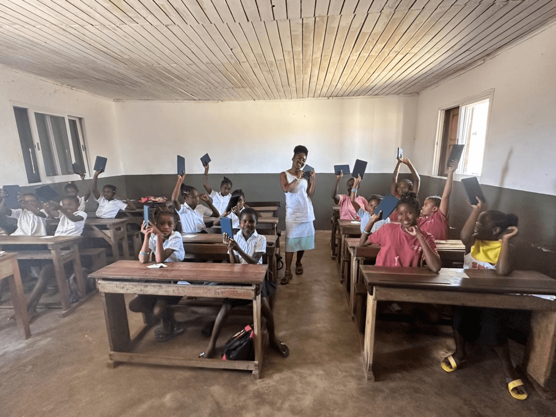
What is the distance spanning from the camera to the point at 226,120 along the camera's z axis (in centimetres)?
607

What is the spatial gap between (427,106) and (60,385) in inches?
253

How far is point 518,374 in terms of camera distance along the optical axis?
6.43 feet

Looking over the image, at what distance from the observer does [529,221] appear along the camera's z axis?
274cm

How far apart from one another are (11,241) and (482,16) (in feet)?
17.0

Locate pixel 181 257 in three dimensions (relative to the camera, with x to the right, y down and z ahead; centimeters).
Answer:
(-92, 46, 249)

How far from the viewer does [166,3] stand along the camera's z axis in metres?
2.12

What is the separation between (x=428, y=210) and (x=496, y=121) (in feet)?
5.30

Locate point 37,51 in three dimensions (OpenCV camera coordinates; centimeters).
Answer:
(-287, -188, 312)

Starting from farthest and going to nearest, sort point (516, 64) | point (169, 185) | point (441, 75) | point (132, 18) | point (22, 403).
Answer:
point (169, 185) → point (441, 75) → point (516, 64) → point (132, 18) → point (22, 403)

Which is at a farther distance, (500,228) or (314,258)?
(314,258)

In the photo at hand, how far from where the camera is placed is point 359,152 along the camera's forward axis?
5902 millimetres

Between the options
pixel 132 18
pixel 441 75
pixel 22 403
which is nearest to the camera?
pixel 22 403

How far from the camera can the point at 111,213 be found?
4.30 meters

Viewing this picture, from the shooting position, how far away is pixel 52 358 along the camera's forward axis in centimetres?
225

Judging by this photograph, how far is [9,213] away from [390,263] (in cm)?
485

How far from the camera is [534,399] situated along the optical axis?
1784 mm

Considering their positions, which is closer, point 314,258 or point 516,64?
point 516,64

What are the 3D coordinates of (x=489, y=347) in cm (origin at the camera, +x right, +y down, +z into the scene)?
(187, 123, 232)

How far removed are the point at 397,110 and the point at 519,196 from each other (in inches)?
135

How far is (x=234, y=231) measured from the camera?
3369 mm

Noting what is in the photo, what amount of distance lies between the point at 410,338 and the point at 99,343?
2901 mm

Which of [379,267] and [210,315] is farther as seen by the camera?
[210,315]
